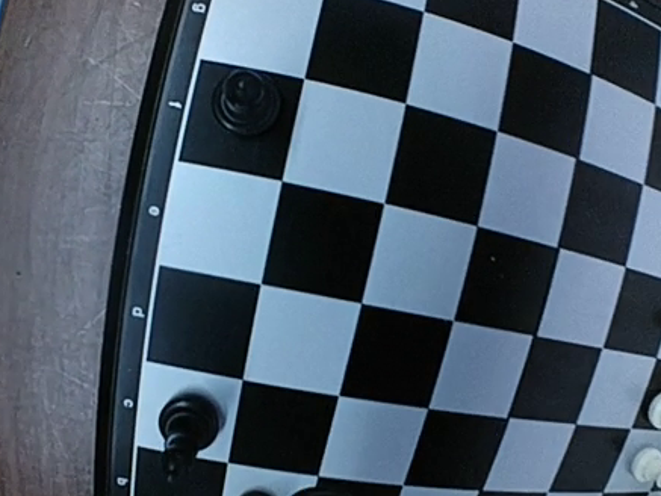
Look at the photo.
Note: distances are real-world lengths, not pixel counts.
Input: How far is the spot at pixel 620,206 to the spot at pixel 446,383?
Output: About 0.090 meters.
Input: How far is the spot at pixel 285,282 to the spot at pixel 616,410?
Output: About 0.142 meters.
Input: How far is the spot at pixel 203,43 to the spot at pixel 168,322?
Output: About 0.086 meters.
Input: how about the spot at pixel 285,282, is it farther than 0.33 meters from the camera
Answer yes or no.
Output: No.
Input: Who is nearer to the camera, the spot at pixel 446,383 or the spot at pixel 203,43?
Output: The spot at pixel 203,43.
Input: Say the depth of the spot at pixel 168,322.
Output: About 0.151 meters.
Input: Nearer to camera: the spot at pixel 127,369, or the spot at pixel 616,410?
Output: The spot at pixel 127,369.
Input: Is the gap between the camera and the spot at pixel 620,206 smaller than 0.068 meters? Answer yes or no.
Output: No.
